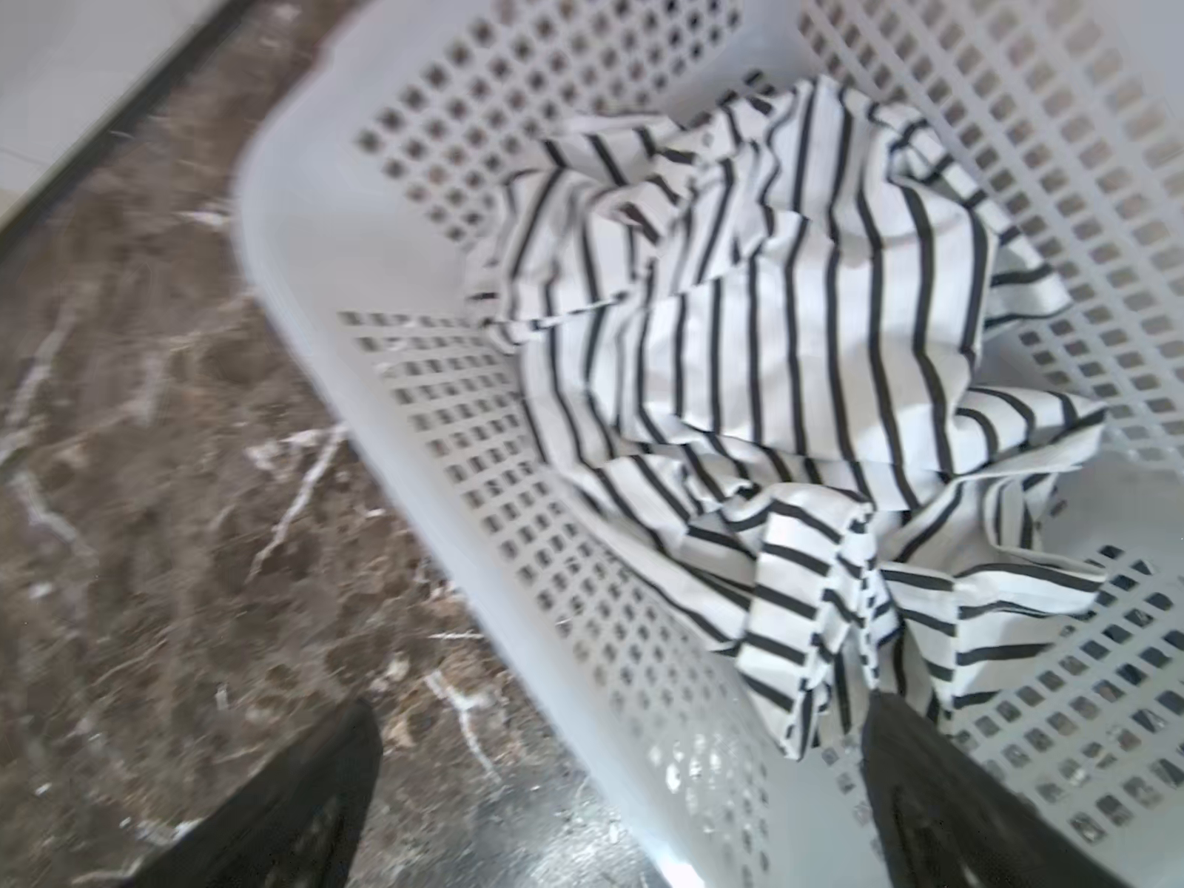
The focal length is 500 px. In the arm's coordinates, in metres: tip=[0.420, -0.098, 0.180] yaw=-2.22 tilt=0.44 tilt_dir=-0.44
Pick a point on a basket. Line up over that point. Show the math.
Basket: pixel (446, 431)
Where the gripper would land: (648, 557)
Gap right in the picture ≈ -0.071 m
Gap up in the picture ≈ 0.050 m
Picture right, in the arm's axes = (cos(yaw), sin(yaw)) = (cos(-2.22), sin(-2.22)) = (-0.605, -0.797)
Picture up, in the arm's axes = (-sin(yaw), cos(yaw)) = (0.797, -0.605)
Move = gap right · picture right + gap up · picture up = -0.071 · (-0.605, -0.797) + 0.050 · (0.797, -0.605) = (0.083, 0.026) m
New position = tip + move = (0.420, -0.098) + (0.083, 0.026) = (0.503, -0.072) m
Distance to move = √(0.083² + 0.026²) = 0.087 m
Lined up before moving (within 0.02 m)? 0.087 ≥ 0.02, so no
